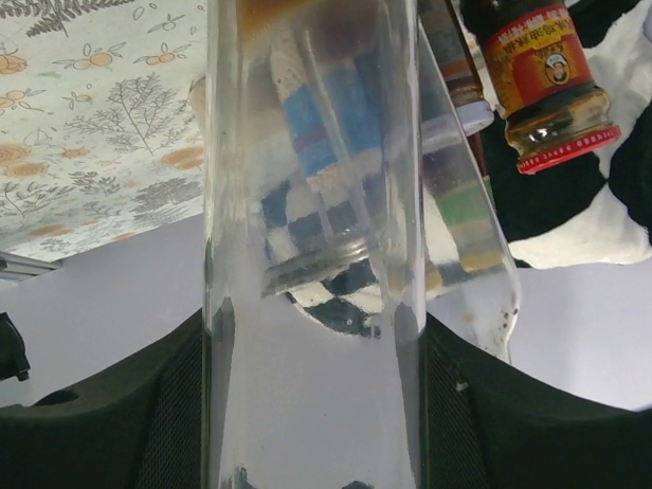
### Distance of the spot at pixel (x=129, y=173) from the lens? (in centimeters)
44.1 centimeters

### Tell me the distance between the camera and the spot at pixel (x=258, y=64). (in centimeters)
10.1 centimeters

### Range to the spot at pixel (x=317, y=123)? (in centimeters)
10.1 centimeters

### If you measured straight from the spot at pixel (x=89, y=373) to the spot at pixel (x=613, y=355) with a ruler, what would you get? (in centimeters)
89.4 centimeters

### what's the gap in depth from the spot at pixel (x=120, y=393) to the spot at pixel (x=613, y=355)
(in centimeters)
63.5 centimeters

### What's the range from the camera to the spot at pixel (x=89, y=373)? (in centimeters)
82.6 centimeters

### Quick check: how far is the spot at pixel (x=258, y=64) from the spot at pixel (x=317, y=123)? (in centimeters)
1.9 centimeters

